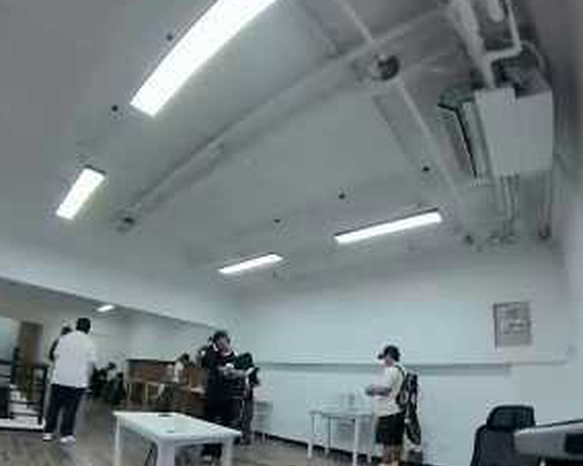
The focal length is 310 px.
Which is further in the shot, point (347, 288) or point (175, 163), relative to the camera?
point (347, 288)

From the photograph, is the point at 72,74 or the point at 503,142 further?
the point at 72,74

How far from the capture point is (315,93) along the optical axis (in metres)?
2.873

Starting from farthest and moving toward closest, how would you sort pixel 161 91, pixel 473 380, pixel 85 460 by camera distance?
pixel 473 380
pixel 85 460
pixel 161 91

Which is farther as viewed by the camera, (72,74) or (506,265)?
(506,265)

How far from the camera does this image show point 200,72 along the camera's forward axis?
8.896 ft

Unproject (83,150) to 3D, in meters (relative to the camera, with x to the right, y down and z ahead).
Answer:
(-2.443, -1.138, 3.390)

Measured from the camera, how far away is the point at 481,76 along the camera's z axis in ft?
6.709

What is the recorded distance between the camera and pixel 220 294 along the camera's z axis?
6408 mm

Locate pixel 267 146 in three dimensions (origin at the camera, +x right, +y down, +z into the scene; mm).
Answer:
(-241, -939, 3476)

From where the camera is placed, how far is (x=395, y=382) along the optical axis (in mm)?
3518

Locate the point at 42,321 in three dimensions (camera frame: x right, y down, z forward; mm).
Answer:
(-4678, 1394, 4580)

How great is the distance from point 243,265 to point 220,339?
131.3 cm

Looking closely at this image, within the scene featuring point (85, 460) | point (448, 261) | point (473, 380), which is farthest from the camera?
point (448, 261)

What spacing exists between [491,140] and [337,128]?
1.433 m

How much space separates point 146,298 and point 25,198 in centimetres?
258.5

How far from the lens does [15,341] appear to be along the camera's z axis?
165.29 inches

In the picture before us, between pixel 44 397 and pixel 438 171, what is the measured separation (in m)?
5.935

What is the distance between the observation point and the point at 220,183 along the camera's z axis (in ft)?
13.137

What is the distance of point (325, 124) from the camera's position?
125.79 inches

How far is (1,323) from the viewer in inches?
161.09

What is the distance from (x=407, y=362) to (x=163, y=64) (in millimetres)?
4488

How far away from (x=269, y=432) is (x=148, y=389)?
259.3cm
